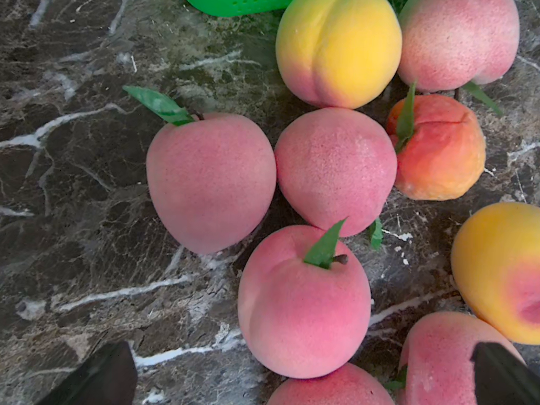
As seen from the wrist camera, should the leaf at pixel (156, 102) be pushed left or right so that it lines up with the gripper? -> right
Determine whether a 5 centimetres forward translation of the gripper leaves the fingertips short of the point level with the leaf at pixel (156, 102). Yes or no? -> yes
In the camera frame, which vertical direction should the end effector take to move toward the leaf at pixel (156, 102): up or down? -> up
